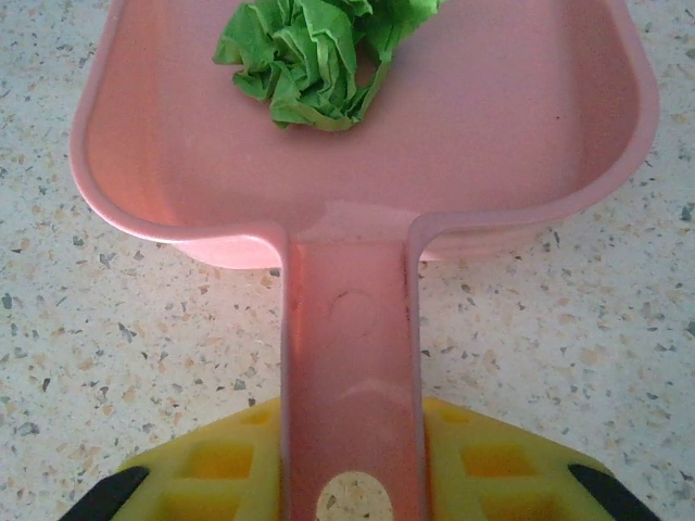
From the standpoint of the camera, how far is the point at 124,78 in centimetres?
11.9

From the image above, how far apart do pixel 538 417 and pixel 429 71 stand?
0.11m

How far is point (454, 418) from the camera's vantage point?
0.264ft

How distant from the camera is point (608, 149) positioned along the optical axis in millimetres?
100

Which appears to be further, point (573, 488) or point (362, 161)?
point (362, 161)

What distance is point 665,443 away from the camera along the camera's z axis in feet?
0.33

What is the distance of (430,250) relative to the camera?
10.2 cm

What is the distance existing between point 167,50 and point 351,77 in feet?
0.23

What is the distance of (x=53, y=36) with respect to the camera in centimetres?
15.4

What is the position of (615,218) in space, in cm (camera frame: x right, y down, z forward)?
(7.3, -1.3, 11.5)

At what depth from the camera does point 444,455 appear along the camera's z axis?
69 millimetres

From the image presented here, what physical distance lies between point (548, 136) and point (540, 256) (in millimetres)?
37

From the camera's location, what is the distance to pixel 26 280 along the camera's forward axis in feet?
0.42

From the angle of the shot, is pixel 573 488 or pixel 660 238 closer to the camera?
pixel 573 488

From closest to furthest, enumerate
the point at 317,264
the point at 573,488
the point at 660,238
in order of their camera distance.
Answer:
1. the point at 573,488
2. the point at 317,264
3. the point at 660,238

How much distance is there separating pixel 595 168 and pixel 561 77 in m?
0.04

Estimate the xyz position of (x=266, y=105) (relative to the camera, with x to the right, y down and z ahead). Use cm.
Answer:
(-2.6, -5.1, 13.5)

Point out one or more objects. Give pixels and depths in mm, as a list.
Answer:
- pink dustpan [510,141]: 124 mm
